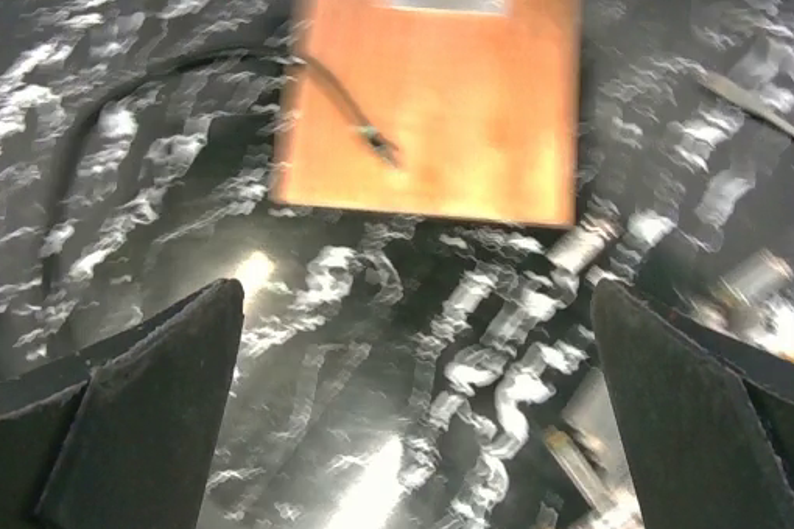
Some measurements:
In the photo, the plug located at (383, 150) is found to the left of the gripper.
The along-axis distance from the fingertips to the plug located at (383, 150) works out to 26.6cm.
